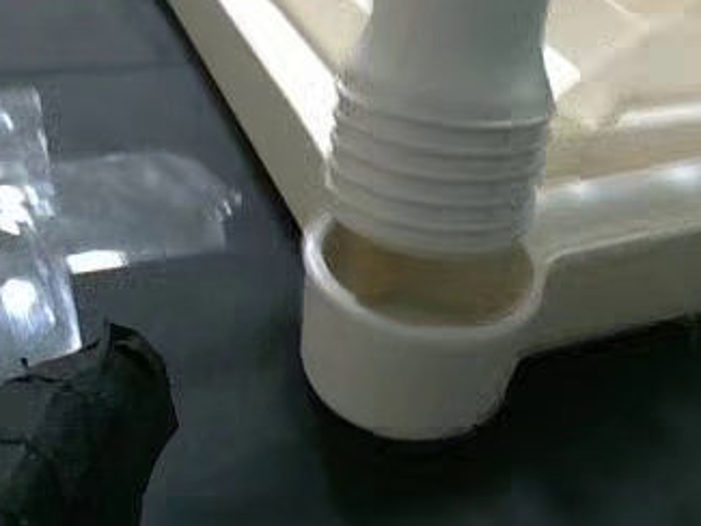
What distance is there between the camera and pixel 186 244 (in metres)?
0.24

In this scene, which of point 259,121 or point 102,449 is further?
point 259,121

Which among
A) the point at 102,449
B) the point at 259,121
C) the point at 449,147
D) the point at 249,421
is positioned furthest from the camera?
the point at 259,121

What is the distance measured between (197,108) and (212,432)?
0.483 ft

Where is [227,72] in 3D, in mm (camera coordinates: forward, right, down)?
(303, -43, -65)

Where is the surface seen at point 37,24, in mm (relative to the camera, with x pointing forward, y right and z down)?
(342, -121, -92)

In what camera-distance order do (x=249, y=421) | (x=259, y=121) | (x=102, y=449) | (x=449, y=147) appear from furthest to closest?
1. (x=259, y=121)
2. (x=249, y=421)
3. (x=449, y=147)
4. (x=102, y=449)

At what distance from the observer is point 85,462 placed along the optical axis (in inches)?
3.09

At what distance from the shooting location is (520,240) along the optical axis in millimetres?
184

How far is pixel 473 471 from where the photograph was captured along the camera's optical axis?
7.36 inches

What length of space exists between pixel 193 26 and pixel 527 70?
0.717 ft

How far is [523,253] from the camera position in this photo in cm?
18.5

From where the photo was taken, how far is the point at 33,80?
306 millimetres

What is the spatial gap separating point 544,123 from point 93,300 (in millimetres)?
122

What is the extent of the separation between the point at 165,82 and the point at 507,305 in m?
0.18

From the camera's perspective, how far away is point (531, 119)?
0.502 ft

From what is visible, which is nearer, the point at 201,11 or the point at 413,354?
the point at 413,354

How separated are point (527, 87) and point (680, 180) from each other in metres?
0.08

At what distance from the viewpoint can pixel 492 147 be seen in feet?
0.50

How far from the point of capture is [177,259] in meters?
0.24

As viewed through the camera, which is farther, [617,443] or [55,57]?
[55,57]

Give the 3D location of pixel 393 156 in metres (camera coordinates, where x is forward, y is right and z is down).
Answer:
(0.158, 0.008, -0.019)

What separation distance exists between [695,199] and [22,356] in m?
0.16
